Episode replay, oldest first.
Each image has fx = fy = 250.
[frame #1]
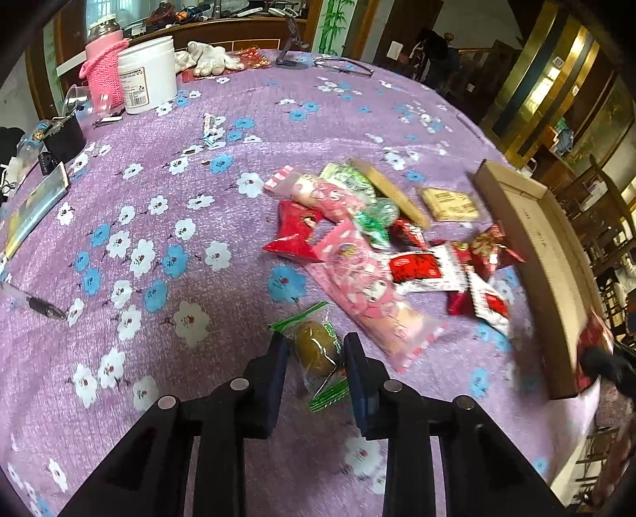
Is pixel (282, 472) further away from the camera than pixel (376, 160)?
no
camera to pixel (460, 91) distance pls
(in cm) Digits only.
206.6
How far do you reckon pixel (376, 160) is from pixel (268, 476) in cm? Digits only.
27.8
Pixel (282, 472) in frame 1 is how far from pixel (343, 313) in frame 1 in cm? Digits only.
10.1
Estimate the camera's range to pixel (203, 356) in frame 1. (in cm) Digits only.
12.0
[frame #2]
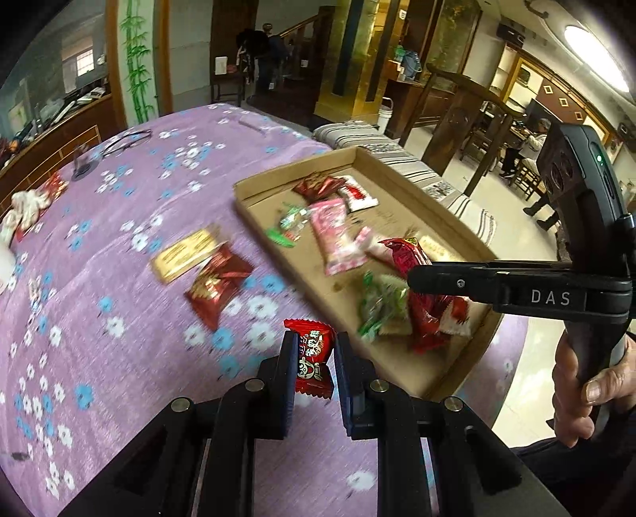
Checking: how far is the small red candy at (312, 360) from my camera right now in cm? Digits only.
11.0
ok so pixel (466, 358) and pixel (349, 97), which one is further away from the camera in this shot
pixel (349, 97)
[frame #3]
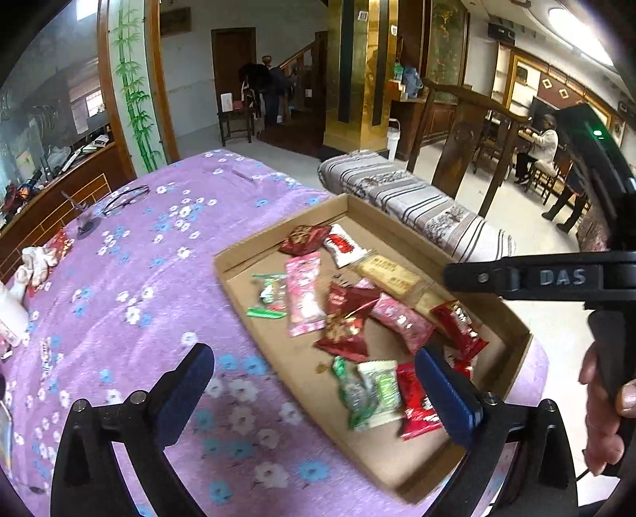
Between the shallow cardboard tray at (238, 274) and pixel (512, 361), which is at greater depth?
shallow cardboard tray at (238, 274)
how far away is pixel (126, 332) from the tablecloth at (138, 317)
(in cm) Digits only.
2.5
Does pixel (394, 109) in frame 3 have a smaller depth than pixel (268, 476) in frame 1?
no
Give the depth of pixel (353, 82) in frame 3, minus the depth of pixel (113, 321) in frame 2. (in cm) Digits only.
133.2
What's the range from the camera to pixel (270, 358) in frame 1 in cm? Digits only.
9.5
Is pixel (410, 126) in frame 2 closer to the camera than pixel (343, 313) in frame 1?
no
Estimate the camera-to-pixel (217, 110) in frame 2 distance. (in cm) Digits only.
50.5
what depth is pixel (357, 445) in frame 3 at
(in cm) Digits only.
16.1
